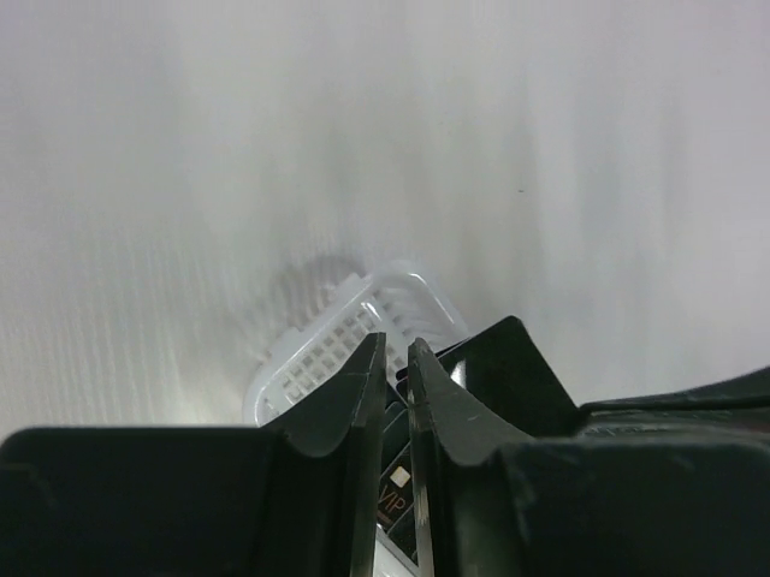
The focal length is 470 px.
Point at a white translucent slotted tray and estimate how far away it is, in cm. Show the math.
Location: (394, 301)
Opposite edges: (243, 415), (437, 287)
Apparent size = sqrt((437 - 243)^2 + (415 - 287)^2) = 232 px
Actual size ≈ 12.4 cm
Depth = focal length * actual size / apparent size = 470 * 12.4 / 232 = 25.1 cm
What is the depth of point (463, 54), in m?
0.27
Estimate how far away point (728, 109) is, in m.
0.41
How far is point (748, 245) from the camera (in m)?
0.44
